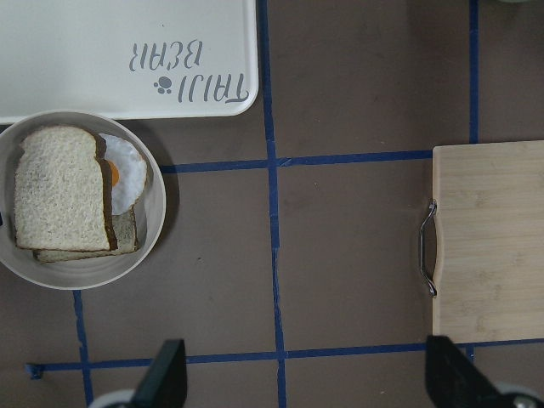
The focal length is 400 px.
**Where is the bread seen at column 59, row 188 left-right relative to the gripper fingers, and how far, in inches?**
9.7 left

